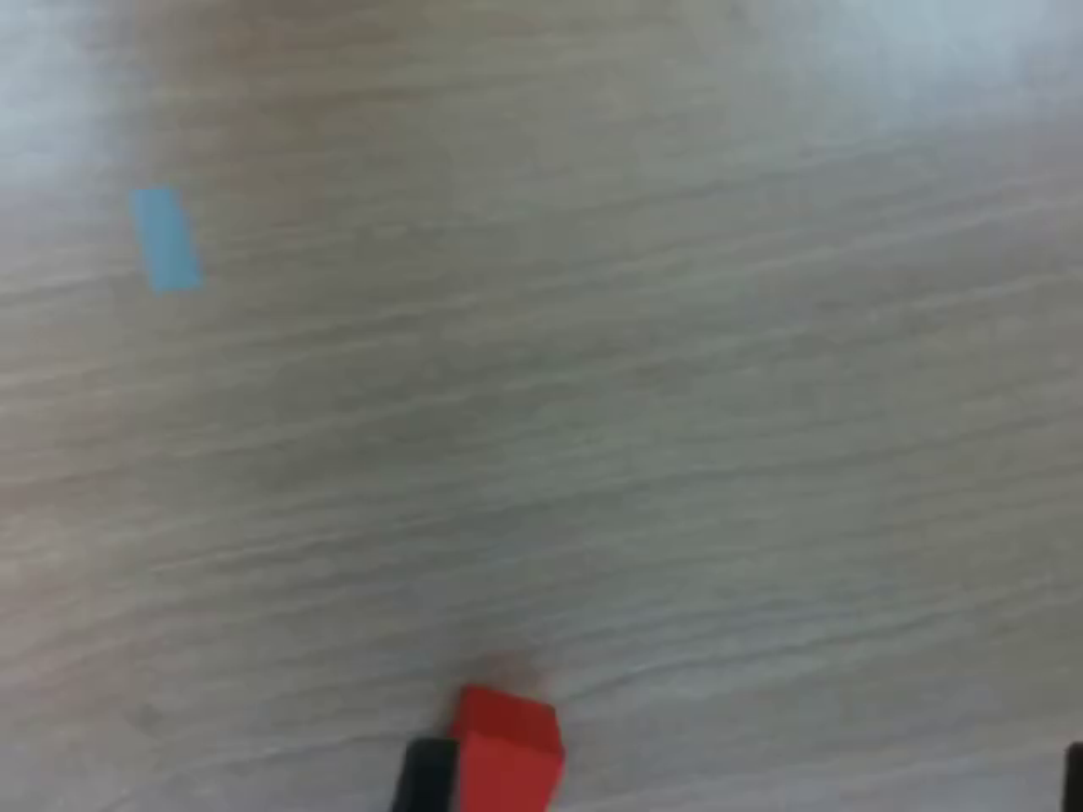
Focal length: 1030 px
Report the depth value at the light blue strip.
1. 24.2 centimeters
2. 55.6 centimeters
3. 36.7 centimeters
1
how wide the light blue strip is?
1.1 centimeters
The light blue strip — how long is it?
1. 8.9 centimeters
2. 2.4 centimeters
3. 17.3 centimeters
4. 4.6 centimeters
2
